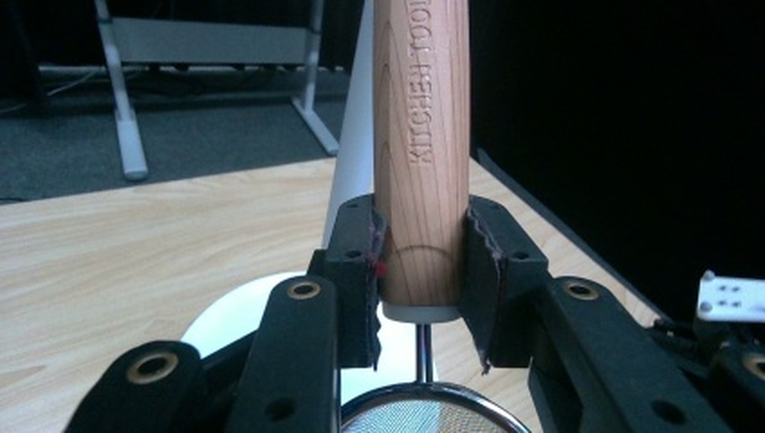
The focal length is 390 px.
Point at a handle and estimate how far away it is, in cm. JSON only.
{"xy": [421, 136], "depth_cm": 9.5}
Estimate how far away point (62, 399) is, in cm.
26.6
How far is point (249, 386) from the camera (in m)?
0.05
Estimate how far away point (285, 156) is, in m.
1.54
